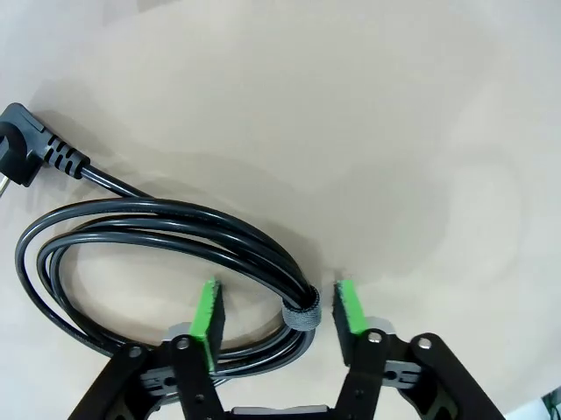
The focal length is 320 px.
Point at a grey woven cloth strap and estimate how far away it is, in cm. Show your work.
Pixel: (301, 316)
Endpoints: (283, 319), (321, 307)
Size in pixels = √((321 − 283)² + (319 − 307)²) = 40 px
Physical size ≈ 1.8 cm
Depth = focal length × physical size / size in pixels = 320 × 1.8 / 40 = 14.4 cm
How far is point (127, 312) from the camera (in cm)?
16.0
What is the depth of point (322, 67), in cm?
12.1
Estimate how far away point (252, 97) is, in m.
0.125
